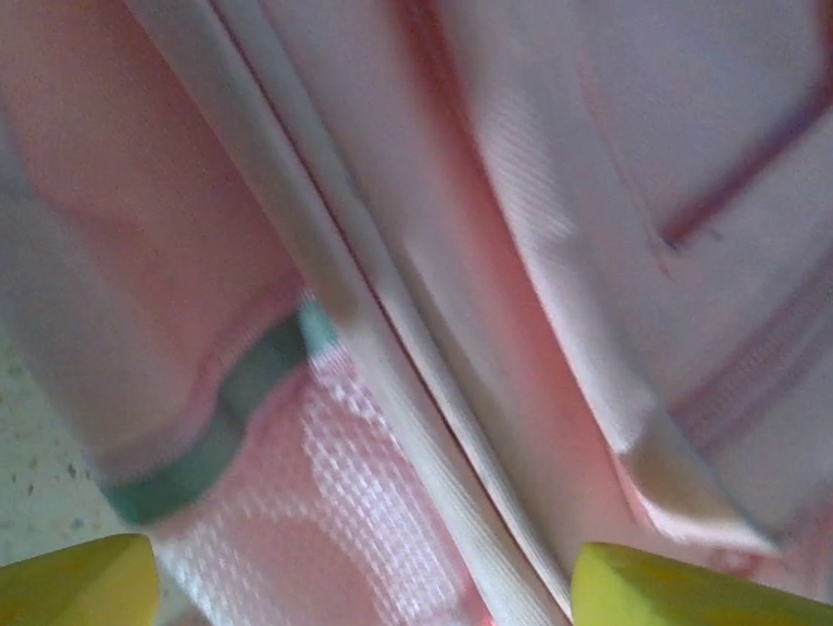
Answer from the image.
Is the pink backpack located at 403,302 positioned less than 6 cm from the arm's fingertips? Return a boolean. true
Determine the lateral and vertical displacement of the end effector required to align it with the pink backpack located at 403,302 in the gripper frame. right: 0.6 cm / up: 4.1 cm
